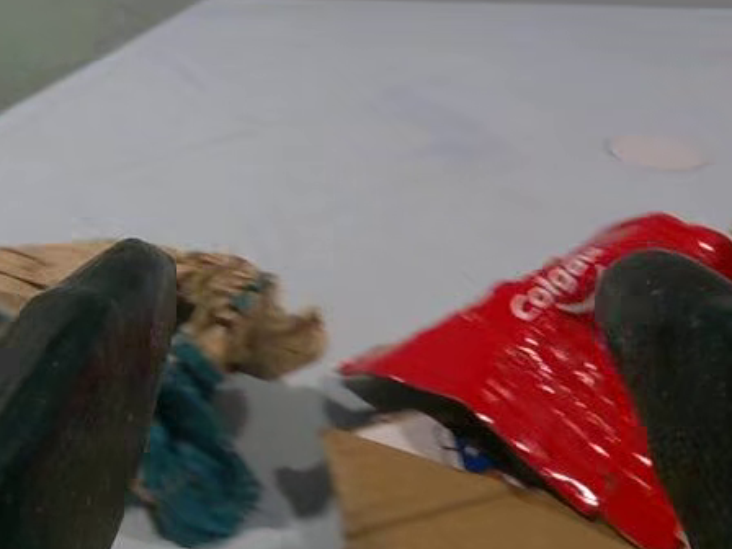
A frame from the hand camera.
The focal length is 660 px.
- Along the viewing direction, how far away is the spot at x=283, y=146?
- I'd say 35.4 cm.
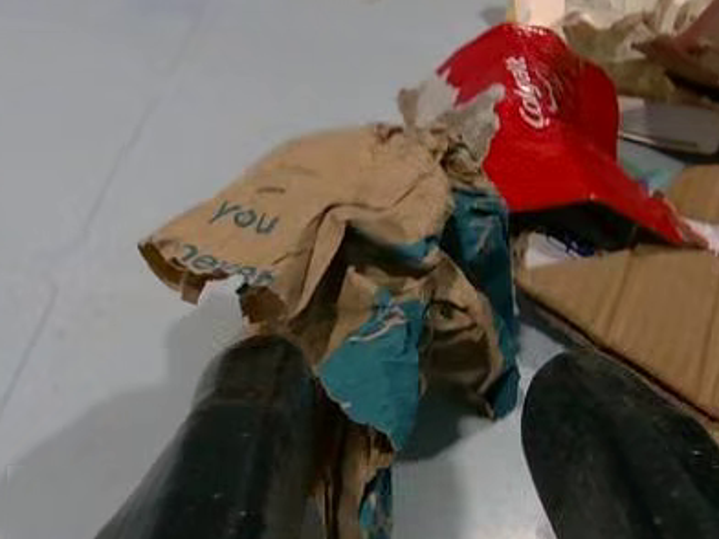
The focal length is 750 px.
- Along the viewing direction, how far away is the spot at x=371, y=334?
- I'd say 11.5 cm.
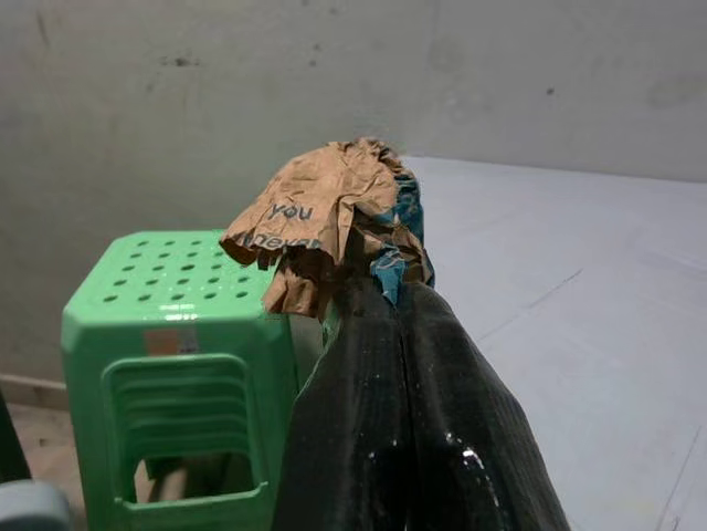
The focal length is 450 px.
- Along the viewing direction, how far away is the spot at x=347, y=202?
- I'd say 11.5 cm.
